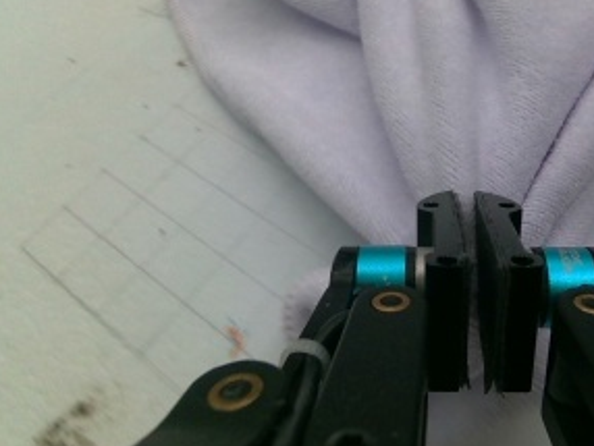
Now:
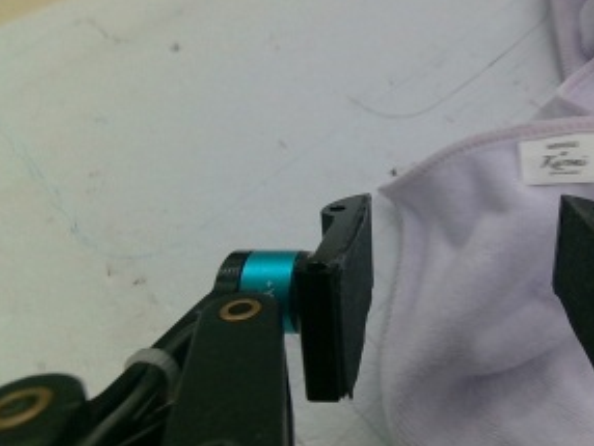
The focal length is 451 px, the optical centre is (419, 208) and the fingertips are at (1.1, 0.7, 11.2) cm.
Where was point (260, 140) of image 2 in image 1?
[49, 61]
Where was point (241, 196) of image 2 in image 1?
[32, 113]
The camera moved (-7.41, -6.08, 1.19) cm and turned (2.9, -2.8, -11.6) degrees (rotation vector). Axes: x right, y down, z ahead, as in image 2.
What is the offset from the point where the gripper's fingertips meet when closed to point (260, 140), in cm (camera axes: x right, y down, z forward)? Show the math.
In image 1: (49, 61)
Lens distortion: small
With the camera's turn undone = (49, 61) rotated by (-2.9, 2.8, 11.6) degrees = (123, 25)
Disparity in x = 123 - 260 = -137 px
Pixels from centre = 123 - 419 = -296 px
Depth = (focal length × move right - pixels from centre × move ahead) / disparity = (451 × (-7.41) - (-296) × 1.19) / (-137) = (-3341.91 - (-352.24)) / (-137) = -2989.67 / (-137) = 21.8 cm
Right of the camera = (x - centre x) × depth / focal length = (260 - 419) × 21.8 / 451 = -7.7 cm
Down from the camera = (y - centre y) × depth / focal length = (140 - 208) × 21.8 / 451 = -3.3 cm
Offset = (right, down, depth) - fingertips = (-7.7, -3.3, 21.8) - (1.1, 0.7, 11.2) = (-8.8, -4.0, 10.6) cm
Between the fingers? no
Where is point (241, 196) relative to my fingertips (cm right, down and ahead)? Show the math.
In image 1: (32, 113)
Lens distortion: small
With the camera's turn undone = (32, 113) rotated by (-2.9, 2.8, 11.6) degrees = (96, 70)
Disparity in x = 96 - 241 = -145 px
Pixels from centre = 96 - 419 = -323 px
Depth = (focal length × move right - pixels from centre × move ahead) / disparity = (451 × (-7.41) - (-323) × 1.19) / (-145) = (-3341.91 - (-384.37)) / (-145) = -2957.54 / (-145) = 20.4 cm
Right of the camera = (x - centre x) × depth / focal length = (241 - 419) × 20.4 / 451 = -8.1 cm
Down from the camera = (y - centre y) × depth / focal length = (196 - 208) × 20.4 / 451 = -0.5 cm
Offset = (right, down, depth) - fingertips = (-8.1, -0.5, 20.4) - (1.1, 0.7, 11.2) = (-9.2, -1.2, 9.2) cm
Between the fingers? no
